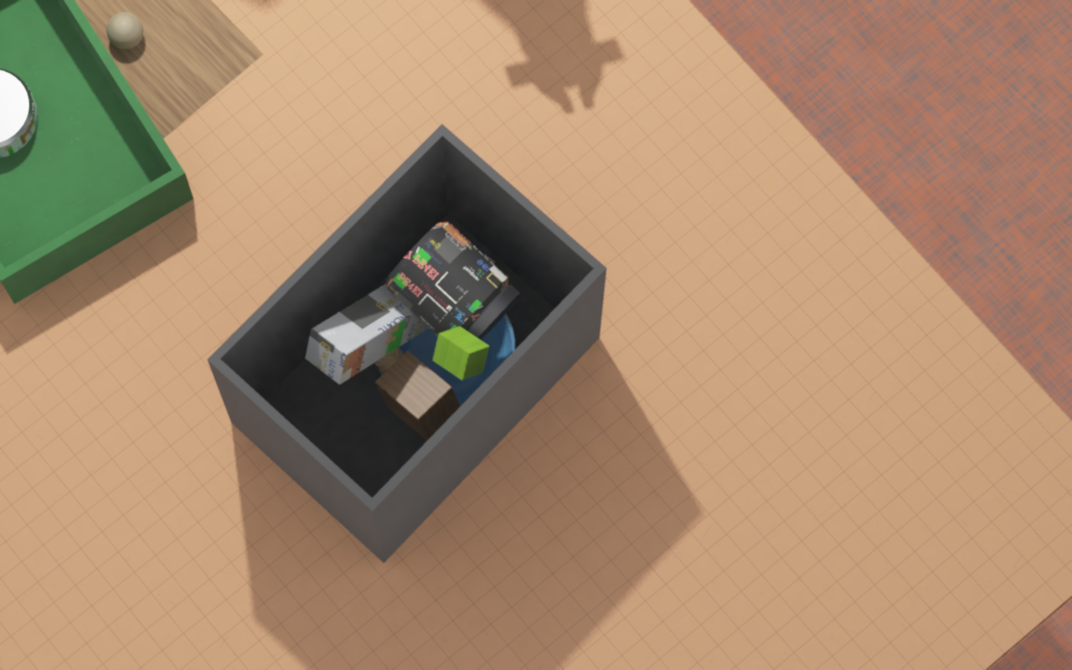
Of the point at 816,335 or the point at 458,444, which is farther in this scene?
the point at 816,335

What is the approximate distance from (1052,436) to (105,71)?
38.36 inches

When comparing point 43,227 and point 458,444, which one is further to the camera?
point 43,227

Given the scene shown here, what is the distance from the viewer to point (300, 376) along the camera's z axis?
2701 millimetres

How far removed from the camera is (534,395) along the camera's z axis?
266.2 centimetres

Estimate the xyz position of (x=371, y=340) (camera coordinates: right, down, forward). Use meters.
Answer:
(-0.148, 0.005, 2.550)

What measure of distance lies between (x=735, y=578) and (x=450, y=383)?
327 mm

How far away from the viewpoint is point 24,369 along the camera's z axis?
8.873 feet

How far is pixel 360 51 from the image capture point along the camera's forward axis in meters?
2.799

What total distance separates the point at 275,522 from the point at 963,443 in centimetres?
65.5

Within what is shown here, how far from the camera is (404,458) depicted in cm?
267.9

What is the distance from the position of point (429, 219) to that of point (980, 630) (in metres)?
0.647

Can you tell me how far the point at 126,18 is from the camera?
277.0 cm

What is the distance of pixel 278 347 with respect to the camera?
2.603 metres

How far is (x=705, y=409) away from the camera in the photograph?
269.8cm

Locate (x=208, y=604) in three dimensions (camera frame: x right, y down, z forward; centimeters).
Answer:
(-30.6, 25.1, 264.2)
